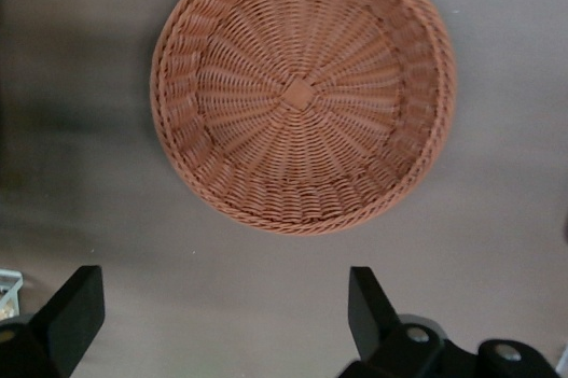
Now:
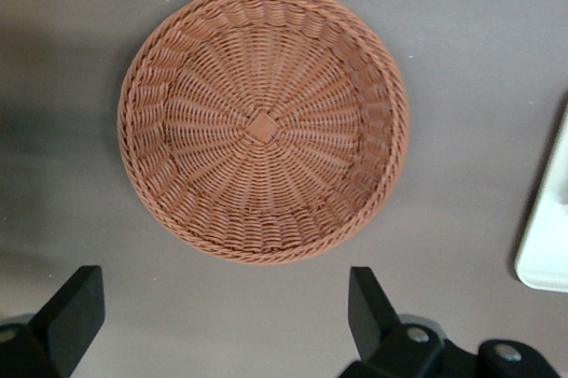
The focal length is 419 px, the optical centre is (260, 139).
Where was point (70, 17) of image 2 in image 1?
out of view
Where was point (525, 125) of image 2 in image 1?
out of view
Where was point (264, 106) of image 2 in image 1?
[299, 71]
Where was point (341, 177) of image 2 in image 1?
[382, 143]
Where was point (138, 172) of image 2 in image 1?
[173, 144]
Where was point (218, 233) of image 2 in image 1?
[256, 204]
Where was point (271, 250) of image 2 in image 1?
[310, 220]
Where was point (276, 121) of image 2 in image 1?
[312, 86]
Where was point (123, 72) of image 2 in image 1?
[154, 42]
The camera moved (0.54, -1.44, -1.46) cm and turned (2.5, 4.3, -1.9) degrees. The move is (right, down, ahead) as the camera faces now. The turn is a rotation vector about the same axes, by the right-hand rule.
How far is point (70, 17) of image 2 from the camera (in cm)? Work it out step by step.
Match in image 1: out of view, so can't triangulate
Estimated depth: about 44.6 cm
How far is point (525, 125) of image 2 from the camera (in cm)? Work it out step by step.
Match in image 1: out of view, so can't triangulate
Estimated depth: about 47.1 cm
